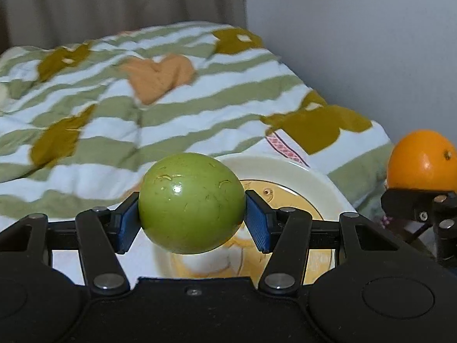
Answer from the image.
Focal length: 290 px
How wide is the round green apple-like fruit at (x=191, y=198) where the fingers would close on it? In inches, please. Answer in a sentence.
The width of the round green apple-like fruit at (x=191, y=198) is 1.9 inches.
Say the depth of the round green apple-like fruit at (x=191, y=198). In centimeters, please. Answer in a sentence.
From where the picture was taken, the round green apple-like fruit at (x=191, y=198) is about 12.1 centimeters away.
